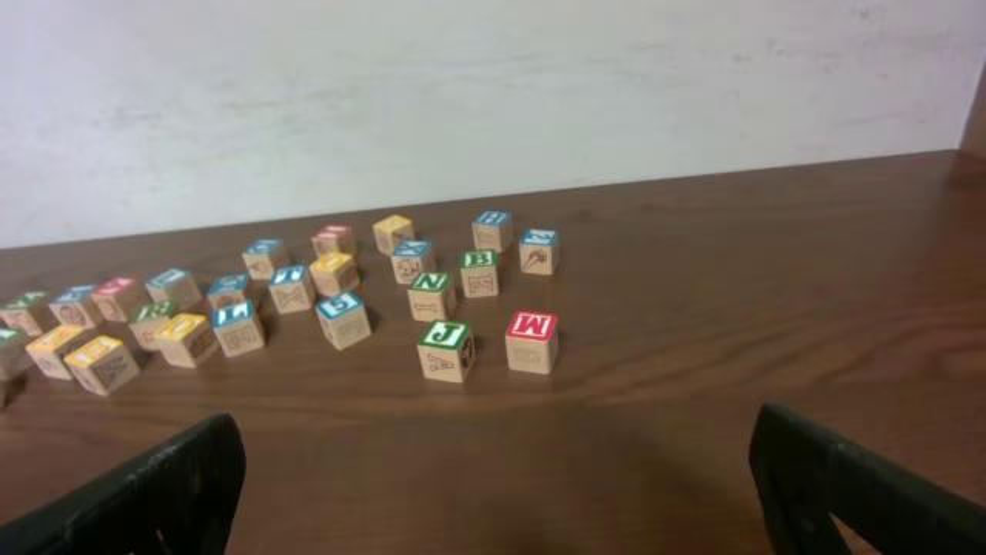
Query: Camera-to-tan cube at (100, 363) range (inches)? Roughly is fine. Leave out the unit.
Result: 14
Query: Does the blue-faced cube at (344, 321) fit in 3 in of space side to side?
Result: yes
